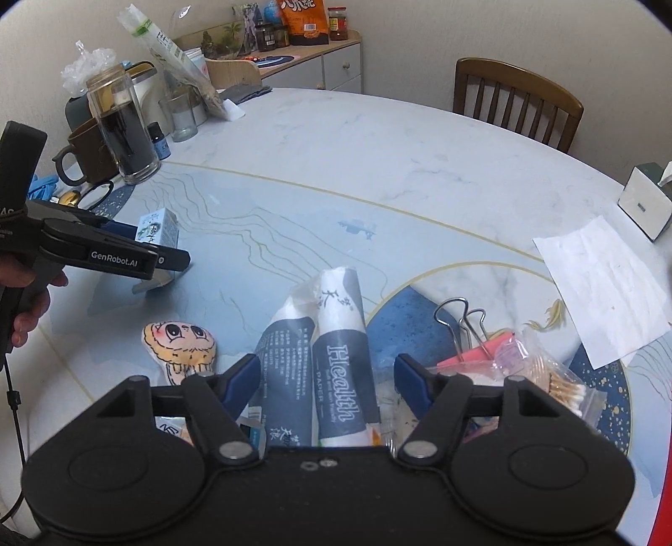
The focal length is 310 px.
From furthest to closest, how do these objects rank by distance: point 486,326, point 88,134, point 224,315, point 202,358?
point 88,134 → point 224,315 → point 486,326 → point 202,358

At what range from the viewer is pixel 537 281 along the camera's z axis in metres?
0.237

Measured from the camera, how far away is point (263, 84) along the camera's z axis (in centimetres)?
59.7

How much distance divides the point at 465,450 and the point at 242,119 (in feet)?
1.843

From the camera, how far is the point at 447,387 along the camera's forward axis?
0.276 feet

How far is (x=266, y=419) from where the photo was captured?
15.9cm

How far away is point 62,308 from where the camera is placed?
0.248m

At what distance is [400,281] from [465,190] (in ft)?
0.515

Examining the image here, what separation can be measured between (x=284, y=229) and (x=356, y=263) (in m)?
0.079

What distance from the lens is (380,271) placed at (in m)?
0.252

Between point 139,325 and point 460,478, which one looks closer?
point 460,478

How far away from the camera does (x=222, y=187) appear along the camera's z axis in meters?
0.343

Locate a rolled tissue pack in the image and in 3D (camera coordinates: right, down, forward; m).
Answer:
(336,391), at (0.003, 0.044, 0.129)

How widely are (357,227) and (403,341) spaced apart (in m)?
0.120

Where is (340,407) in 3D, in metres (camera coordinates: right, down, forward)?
(0.004, 0.051, 0.126)

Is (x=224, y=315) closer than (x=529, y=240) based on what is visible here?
Yes

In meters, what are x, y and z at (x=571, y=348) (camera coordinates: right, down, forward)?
(0.197, 0.049, 0.195)

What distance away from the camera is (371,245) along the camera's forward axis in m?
0.270

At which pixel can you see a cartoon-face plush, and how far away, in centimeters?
(181,340), 18.2 centimeters
